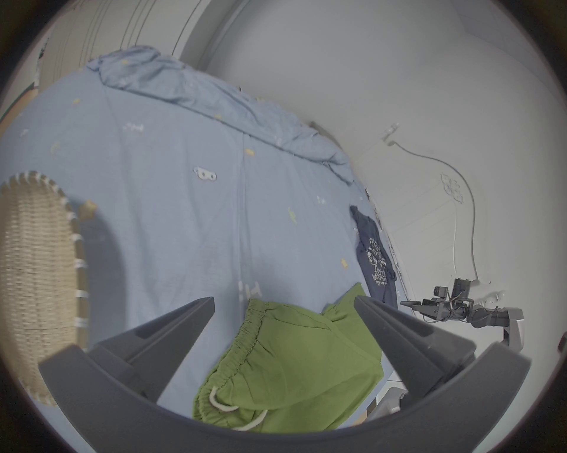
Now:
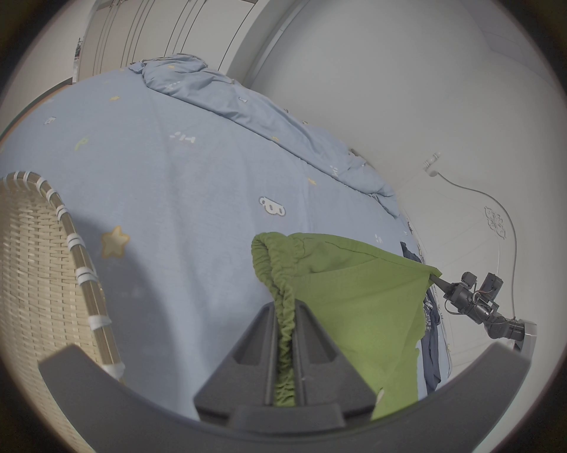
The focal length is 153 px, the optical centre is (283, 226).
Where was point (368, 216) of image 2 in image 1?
[312, 181]
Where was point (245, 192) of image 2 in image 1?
[182, 164]
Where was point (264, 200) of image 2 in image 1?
[198, 169]
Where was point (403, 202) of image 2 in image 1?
[362, 171]
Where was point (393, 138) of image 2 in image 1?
[354, 111]
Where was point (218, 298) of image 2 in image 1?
[155, 238]
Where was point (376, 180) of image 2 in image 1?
[326, 149]
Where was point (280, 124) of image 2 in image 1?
[223, 102]
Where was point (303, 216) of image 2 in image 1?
[233, 179]
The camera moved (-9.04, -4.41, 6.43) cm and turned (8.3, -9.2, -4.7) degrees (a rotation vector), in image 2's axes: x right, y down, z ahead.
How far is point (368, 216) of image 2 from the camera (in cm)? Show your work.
Match in image 1: (312, 181)
Lens distortion: too large to triangulate
Depth by eye ≈ 52.0 cm
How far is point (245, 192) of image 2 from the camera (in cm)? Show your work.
Match in image 1: (182, 164)
Lens distortion: too large to triangulate
Depth by eye ≈ 25.1 cm
